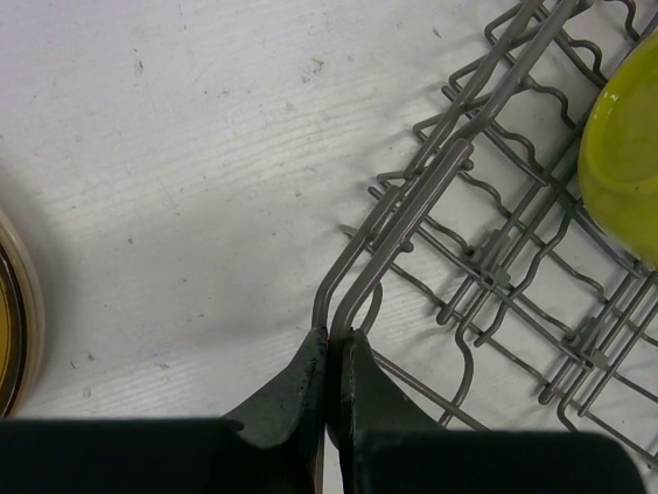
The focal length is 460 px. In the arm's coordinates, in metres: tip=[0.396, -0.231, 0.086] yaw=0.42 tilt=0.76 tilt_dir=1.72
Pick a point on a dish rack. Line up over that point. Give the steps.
Dish rack: pixel (497, 268)
Going straight down, the gripper lands at: (304, 316)
Error right in the picture: about 0.102 m
Error up in the picture: about 0.021 m
Picture right, in the arm's axes = (cos(yaw), sin(yaw)) = (cos(0.42), sin(0.42)) = (0.913, 0.408)
Picture up, in the arm's axes = (-sin(yaw), cos(yaw)) = (-0.408, 0.913)
Move = error right * picture right + error up * picture up = 0.102 * (0.913, 0.408) + 0.021 * (-0.408, 0.913) = (0.085, 0.061) m
New position = tip + move = (0.396, -0.231) + (0.085, 0.061) = (0.481, -0.170) m
Length of the move = sqrt(0.085^2 + 0.061^2) = 0.105 m
Lined up before moving (within 0.02 m)? 0.105 >= 0.02, so no
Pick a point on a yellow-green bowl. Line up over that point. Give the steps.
Yellow-green bowl: pixel (652, 157)
Going straight down, the gripper lands at: (304, 316)
Error right in the picture: about 0.112 m
Error up in the picture: about 0.067 m
Picture right, in the arm's axes = (cos(yaw), sin(yaw)) = (cos(0.42), sin(0.42)) = (0.913, 0.408)
Picture up, in the arm's axes = (-sin(yaw), cos(yaw)) = (-0.408, 0.913)
Move = error right * picture right + error up * picture up = 0.112 * (0.913, 0.408) + 0.067 * (-0.408, 0.913) = (0.075, 0.107) m
New position = tip + move = (0.396, -0.231) + (0.075, 0.107) = (0.471, -0.124) m
Length of the move = sqrt(0.075^2 + 0.107^2) = 0.131 m
Lined up before moving (within 0.02 m)? 0.131 >= 0.02, so no
